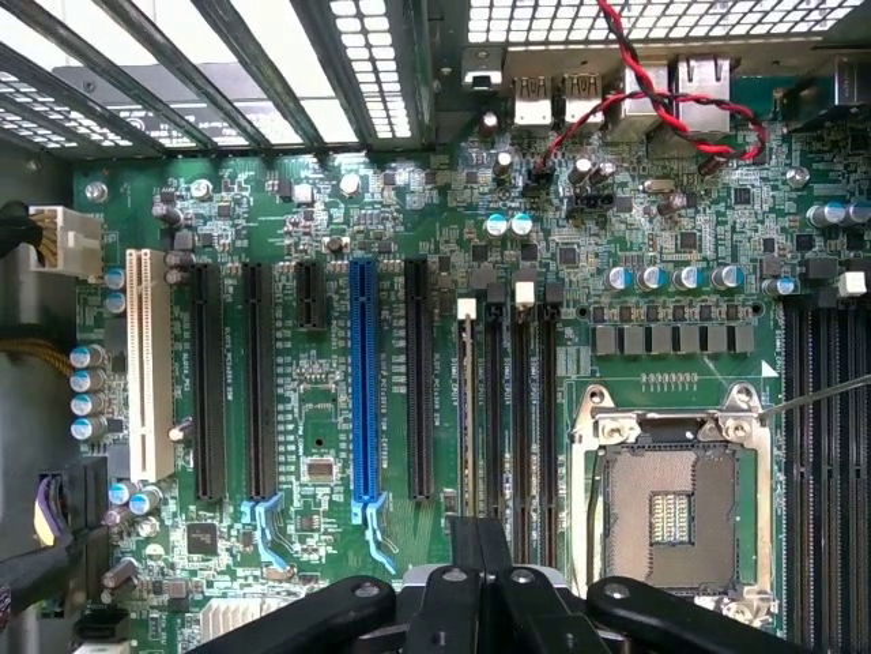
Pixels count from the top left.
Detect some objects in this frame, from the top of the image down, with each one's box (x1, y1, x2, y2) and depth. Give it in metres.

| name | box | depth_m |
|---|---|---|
| green computer motherboard | [75, 123, 867, 654] | 0.206 |
| silver blue capacitor | [806, 202, 847, 229] | 0.196 |
| white PCI slot | [127, 249, 174, 482] | 0.195 |
| black PCIe slot | [404, 258, 434, 500] | 0.199 |
| black PCIe slot | [242, 263, 278, 499] | 0.200 |
| black PCIe slot | [189, 264, 227, 501] | 0.202 |
| silver blue capacitor | [710, 264, 744, 290] | 0.196 |
| silver blue capacitor | [672, 266, 702, 292] | 0.196 |
| silver blue capacitor | [637, 266, 667, 290] | 0.197 |
| silver blue capacitor | [604, 267, 633, 292] | 0.197 |
| silver blue capacitor | [103, 267, 125, 290] | 0.202 |
| silver blue capacitor | [761, 277, 798, 297] | 0.195 |
| black PCIe slot | [484, 304, 505, 520] | 0.205 |
| black PCIe slot | [539, 305, 559, 567] | 0.196 |
| black PCIe slot | [510, 309, 532, 564] | 0.202 |
| silver blue capacitor | [69, 345, 108, 368] | 0.203 |
| silver blue capacitor | [69, 369, 106, 394] | 0.201 |
| silver blue capacitor | [69, 416, 109, 441] | 0.204 |
| silver blue capacitor | [109, 480, 139, 505] | 0.203 |
| silver blue capacitor | [128, 486, 162, 516] | 0.203 |

